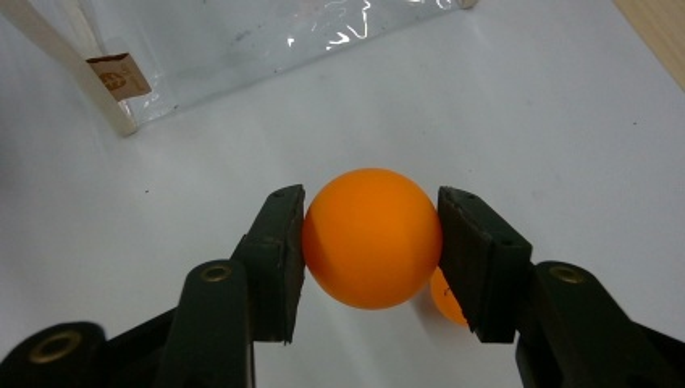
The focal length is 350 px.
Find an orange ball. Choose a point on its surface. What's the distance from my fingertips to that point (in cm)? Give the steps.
Where the fingertips would meet: at (369, 214), depth ≈ 11.2 cm
Orange ball: at (372, 236), depth ≈ 7.7 cm
Ahead = object depth − fingertip depth = 7.7 − 11.2 = -3.5 cm
Right of the fingertips ≈ -0.2 cm
Down from the fingertips ≈ 0.3 cm
Distance = √(ahead² + right² + down²) = √((-3.5)² + (-0.2)² + 0.3²) = 3.5 cm
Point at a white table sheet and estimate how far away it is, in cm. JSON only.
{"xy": [564, 122], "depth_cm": 23.0}
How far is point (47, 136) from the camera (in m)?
0.200
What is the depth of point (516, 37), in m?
0.245
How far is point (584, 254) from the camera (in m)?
0.207
